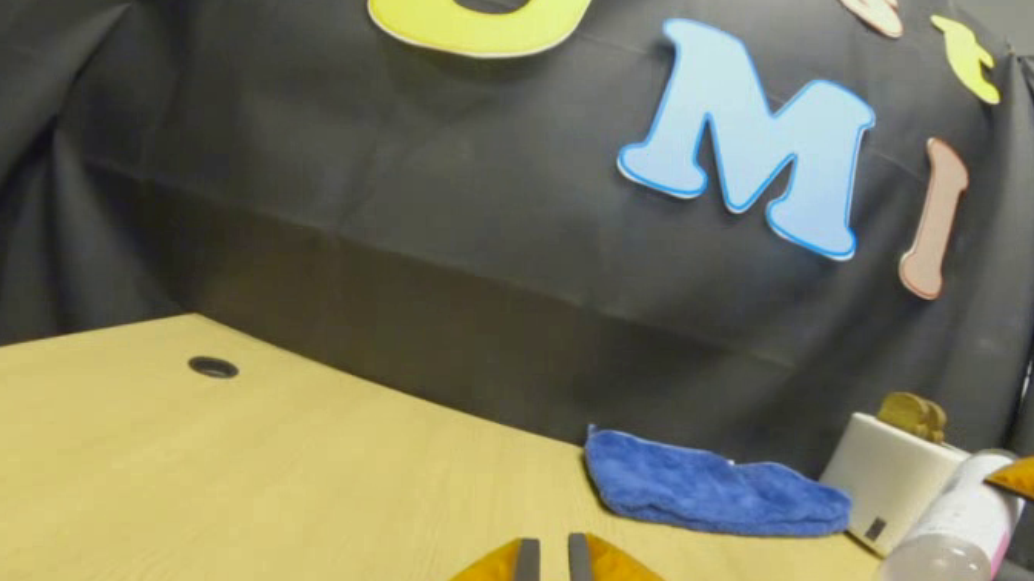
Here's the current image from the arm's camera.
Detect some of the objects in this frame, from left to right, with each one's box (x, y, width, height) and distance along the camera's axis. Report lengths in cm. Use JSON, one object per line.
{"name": "blue towel", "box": [584, 426, 267, 110], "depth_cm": 49.5}
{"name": "blue letter M", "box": [618, 18, 258, 242], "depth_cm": 61.7}
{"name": "white box", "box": [819, 413, 150, 143], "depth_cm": 50.3}
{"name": "gold object", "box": [877, 392, 69, 51], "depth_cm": 51.3}

